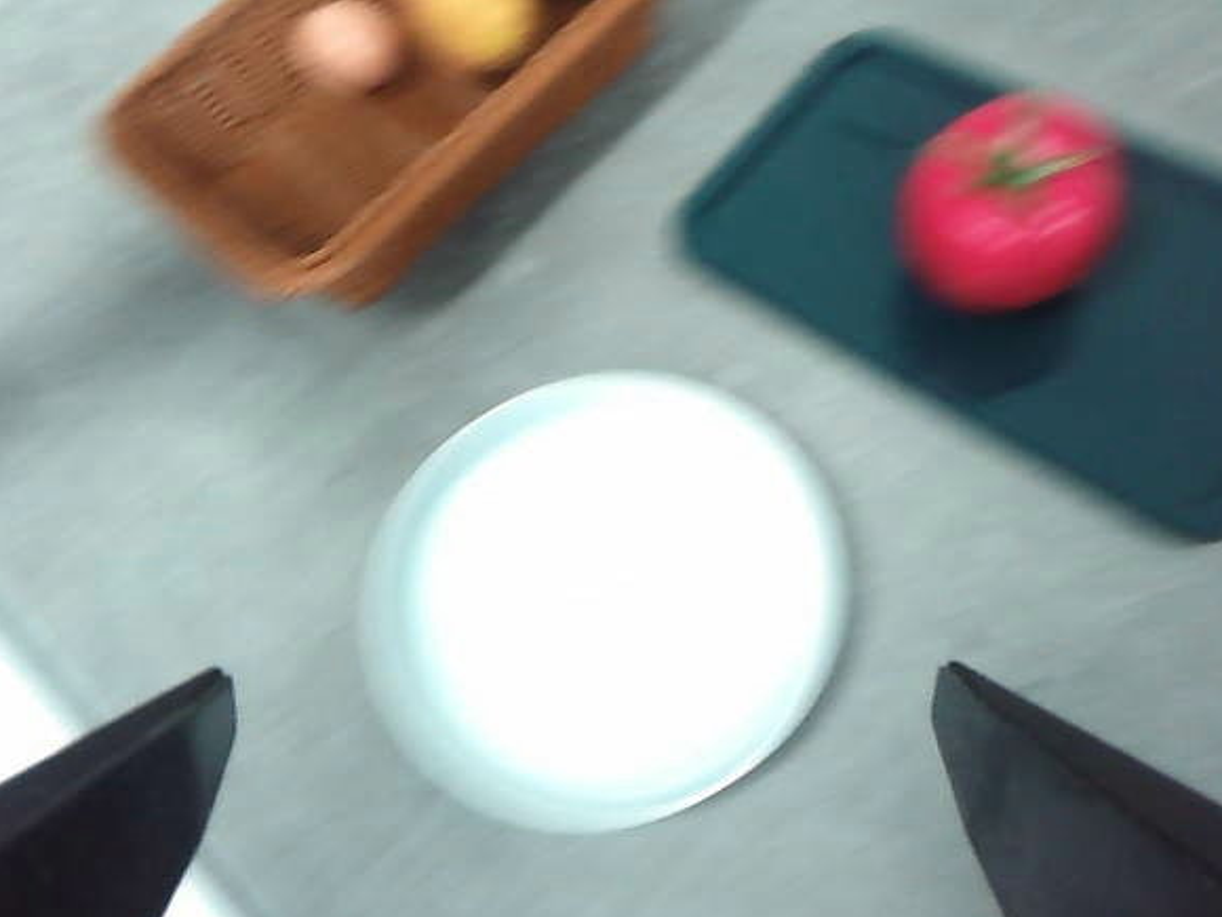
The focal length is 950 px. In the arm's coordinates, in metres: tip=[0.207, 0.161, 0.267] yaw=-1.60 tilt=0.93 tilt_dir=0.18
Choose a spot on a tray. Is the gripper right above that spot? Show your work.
Tray: pixel (1111, 380)
Spot straight below the gripper: (765, 902)
Gap right in the image: about 0.154 m
Gap up in the image: about 0.186 m
Image right, in the arm's axes = (cos(yaw), sin(yaw)) = (cos(-1.60), sin(-1.60)) = (-0.029, -1.000)
Image up, in the arm's axes = (-sin(yaw), cos(yaw)) = (1.000, -0.029)
Move = gap right * image right + gap up * image up = 0.154 * (-0.029, -1.000) + 0.186 * (1.000, -0.029) = (0.182, -0.159) m
Goal = tip + move = (0.207, 0.161) + (0.182, -0.159) = (0.389, 0.002) m
Length of the move = sqrt(0.182^2 + (-0.159)^2) = 0.242 m
Lined up (within 0.02 m)? 0.242 >= 0.02, so no
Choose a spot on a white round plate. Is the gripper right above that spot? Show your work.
White round plate: pixel (605, 595)
Spot straight below the gripper: (765, 902)
Gap right in the image: about -0.052 m
Gap up in the image: about 0.113 m
Image right, in the arm's axes = (cos(yaw), sin(yaw)) = (cos(-1.60), sin(-1.60)) = (-0.029, -1.000)
Image up, in the arm's axes = (-sin(yaw), cos(yaw)) = (1.000, -0.029)
Move = gap right * image right + gap up * image up = -0.052 * (-0.029, -1.000) + 0.113 * (1.000, -0.029) = (0.115, 0.049) m
Goal = tip + move = (0.207, 0.161) + (0.115, 0.049) = (0.322, 0.210) m
Length of the move = sqrt(0.115^2 + 0.049^2) = 0.125 m
Lined up (within 0.02 m)? 0.125 >= 0.02, so no
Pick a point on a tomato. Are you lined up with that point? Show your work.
Tomato: pixel (1014, 197)
Spot straight below the gripper: (765, 902)
Gap right in the image: about 0.118 m
Gap up in the image: about 0.229 m
Image right, in the arm's axes = (cos(yaw), sin(yaw)) = (cos(-1.60), sin(-1.60)) = (-0.029, -1.000)
Image up, in the arm's axes = (-sin(yaw), cos(yaw)) = (1.000, -0.029)
Move = gap right * image right + gap up * image up = 0.118 * (-0.029, -1.000) + 0.229 * (1.000, -0.029) = (0.226, -0.125) m
Goal = tip + move = (0.207, 0.161) + (0.226, -0.125) = (0.433, 0.036) m
Length of the move = sqrt(0.226^2 + (-0.125)^2) = 0.258 m
Lined up (within 0.02 m)? 0.258 >= 0.02, so no
